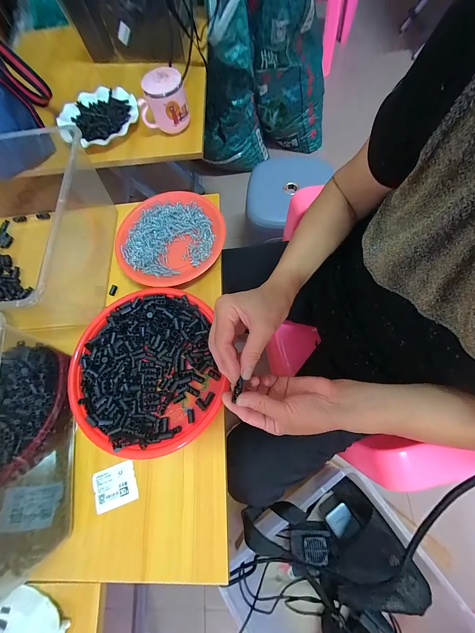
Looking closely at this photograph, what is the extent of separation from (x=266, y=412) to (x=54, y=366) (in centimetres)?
30.9

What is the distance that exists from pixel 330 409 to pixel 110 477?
1.030 ft

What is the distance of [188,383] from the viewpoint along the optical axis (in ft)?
1.187

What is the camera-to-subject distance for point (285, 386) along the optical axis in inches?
12.26

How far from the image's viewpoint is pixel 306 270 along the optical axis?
321 mm

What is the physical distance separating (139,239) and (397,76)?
2.157 m

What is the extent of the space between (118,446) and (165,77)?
665 millimetres

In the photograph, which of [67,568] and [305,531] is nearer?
[67,568]

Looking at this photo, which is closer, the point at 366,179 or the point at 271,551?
the point at 366,179

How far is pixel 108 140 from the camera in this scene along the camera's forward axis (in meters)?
0.546

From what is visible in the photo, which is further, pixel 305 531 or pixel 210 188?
pixel 210 188

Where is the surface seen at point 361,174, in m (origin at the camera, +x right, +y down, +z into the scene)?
(0.160, -0.183, 0.314)

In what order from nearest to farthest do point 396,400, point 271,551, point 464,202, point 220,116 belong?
point 464,202 → point 396,400 → point 271,551 → point 220,116

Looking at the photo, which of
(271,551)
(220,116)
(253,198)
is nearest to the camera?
(271,551)

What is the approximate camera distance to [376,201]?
337 millimetres

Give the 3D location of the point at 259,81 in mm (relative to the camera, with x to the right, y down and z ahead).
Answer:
(83, -874, 900)

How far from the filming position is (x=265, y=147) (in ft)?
3.736

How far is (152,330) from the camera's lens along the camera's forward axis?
37.9 centimetres

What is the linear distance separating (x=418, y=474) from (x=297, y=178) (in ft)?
3.832

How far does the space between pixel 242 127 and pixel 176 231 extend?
0.838 m

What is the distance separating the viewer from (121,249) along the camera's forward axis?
1.407 feet

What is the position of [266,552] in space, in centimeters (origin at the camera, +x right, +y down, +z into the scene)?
(4.8, 38.9, 39.9)

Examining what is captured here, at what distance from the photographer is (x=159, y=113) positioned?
1.672 ft
